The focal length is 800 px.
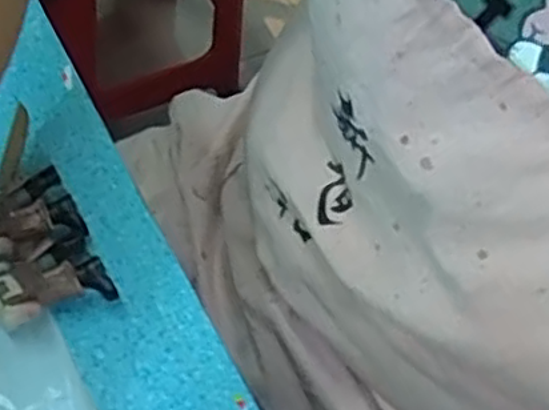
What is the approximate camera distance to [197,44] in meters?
1.532

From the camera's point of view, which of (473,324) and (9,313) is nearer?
(473,324)

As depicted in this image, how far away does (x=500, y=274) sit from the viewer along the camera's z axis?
9.41 inches

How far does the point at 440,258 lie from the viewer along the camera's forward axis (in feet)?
0.832

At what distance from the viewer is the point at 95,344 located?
0.320 meters

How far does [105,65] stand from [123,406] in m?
1.141

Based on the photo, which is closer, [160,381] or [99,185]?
[160,381]

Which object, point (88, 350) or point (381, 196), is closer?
point (381, 196)

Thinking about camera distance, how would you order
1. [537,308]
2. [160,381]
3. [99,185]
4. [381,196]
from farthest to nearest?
[99,185]
[160,381]
[381,196]
[537,308]

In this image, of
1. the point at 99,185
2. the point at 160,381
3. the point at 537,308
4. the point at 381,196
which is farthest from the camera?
the point at 99,185

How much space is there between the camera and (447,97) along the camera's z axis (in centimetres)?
24.1

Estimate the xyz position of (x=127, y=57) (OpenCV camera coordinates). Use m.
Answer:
(-0.265, -0.264, 1.411)

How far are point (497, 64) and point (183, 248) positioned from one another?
0.307m

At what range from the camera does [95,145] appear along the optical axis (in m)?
0.375

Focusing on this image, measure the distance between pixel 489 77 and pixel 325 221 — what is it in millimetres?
104

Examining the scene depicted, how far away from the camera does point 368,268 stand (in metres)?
0.294

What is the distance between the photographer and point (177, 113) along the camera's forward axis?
1.823ft

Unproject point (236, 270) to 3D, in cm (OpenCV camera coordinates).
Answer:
(-2.1, 3.6, 43.2)

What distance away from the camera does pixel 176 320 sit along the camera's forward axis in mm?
334

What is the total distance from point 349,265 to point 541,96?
10.2 cm

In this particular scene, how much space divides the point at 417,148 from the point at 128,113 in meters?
0.924

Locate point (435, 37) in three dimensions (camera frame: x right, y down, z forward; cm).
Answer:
(4.4, -4.7, 23.5)
